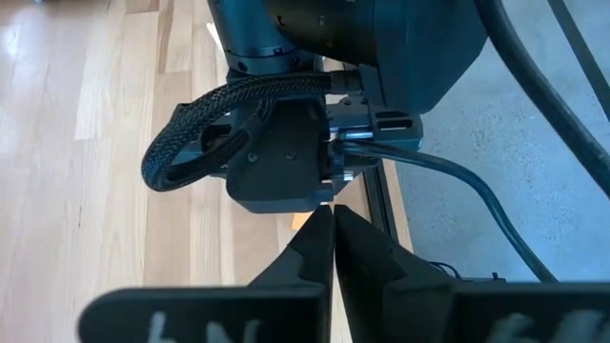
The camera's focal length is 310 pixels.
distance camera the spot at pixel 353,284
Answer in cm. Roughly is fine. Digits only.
8
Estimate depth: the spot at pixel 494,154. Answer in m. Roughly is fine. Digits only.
1.19
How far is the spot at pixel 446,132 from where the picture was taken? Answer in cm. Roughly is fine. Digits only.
122
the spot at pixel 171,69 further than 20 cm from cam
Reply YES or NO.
YES
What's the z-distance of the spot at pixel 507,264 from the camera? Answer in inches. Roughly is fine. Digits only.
42
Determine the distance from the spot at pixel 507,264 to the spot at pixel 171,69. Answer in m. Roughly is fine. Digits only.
1.20
